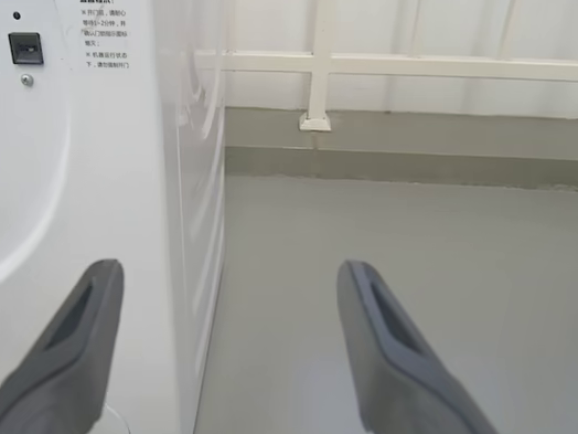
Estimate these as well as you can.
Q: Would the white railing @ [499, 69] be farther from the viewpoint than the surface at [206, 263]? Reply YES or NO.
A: YES
